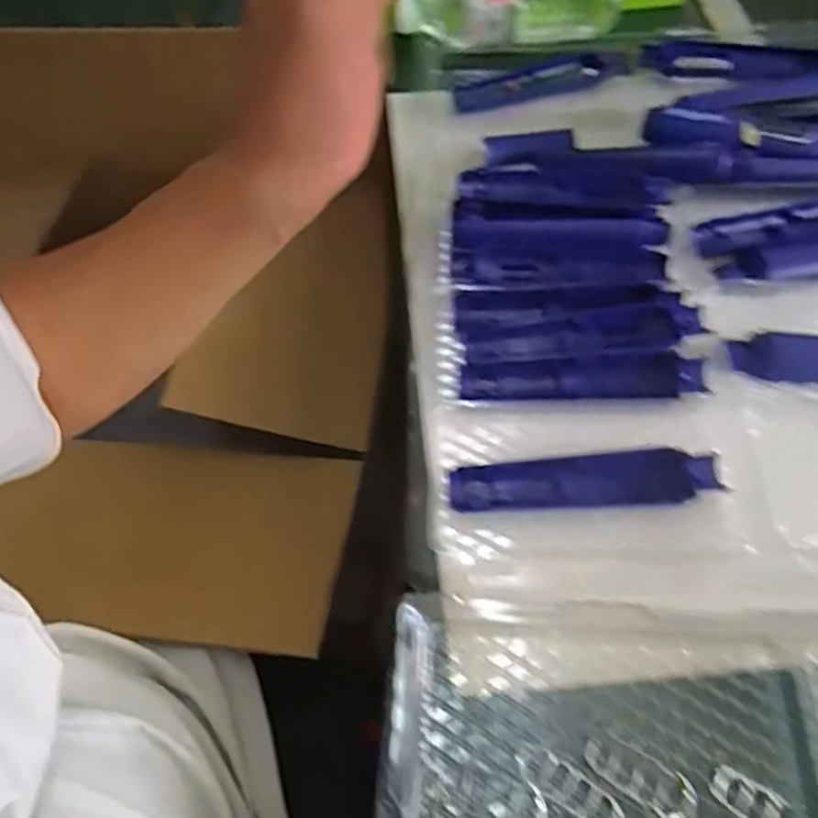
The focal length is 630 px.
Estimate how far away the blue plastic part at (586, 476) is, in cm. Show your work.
Edge pixels: (448, 491), (715, 472)
True size: about 16.8 cm
Size in the image = sqrt((715 - 448)^2 + (491 - 472)^2) = 268 px
Depth = focal length * true size / size in the image = 630 * 16.8 / 268 = 39.5 cm
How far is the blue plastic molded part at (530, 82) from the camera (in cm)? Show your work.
Edge pixels: (453, 98), (628, 60)
True size: about 17.8 cm
Size in the image = sqrt((628 - 453)^2 + (98 - 60)^2) = 179 px
Depth = focal length * true size / size in the image = 630 * 17.8 / 179 = 62.6 cm
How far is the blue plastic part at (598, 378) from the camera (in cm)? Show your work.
Edge pixels: (459, 383), (704, 372)
True size: about 16.9 cm
Size in the image = sqrt((704 - 459)^2 + (383 - 372)^2) = 245 px
Depth = focal length * true size / size in the image = 630 * 16.9 / 245 = 43.5 cm
